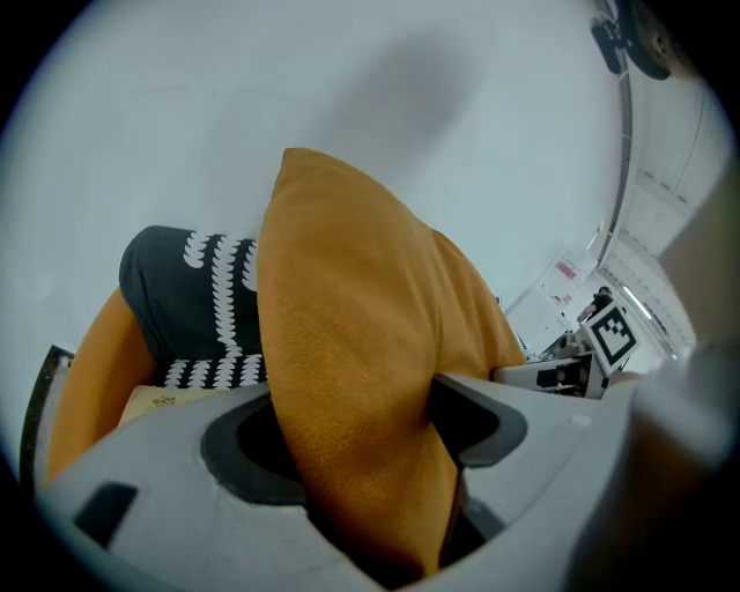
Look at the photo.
Measured point to point, the surface at column 372, row 142 and the surface at column 452, row 186 are 10.2 inches apart.
The depth of the surface at column 427, row 211 is 17.9 inches.
The camera sees the surface at column 423, row 187 at a depth of 15.9 inches.
